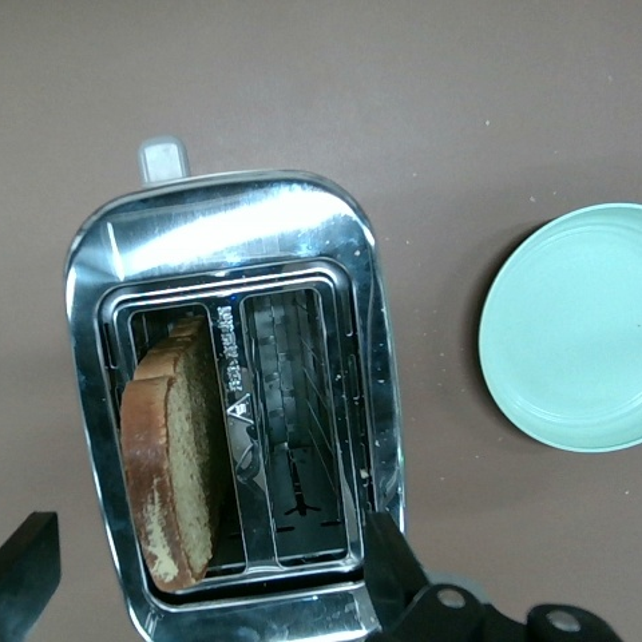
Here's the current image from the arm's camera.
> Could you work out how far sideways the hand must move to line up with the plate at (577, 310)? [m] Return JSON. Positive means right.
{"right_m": 0.281}
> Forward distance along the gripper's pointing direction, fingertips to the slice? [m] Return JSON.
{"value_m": 0.059}
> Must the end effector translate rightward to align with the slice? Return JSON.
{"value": false}
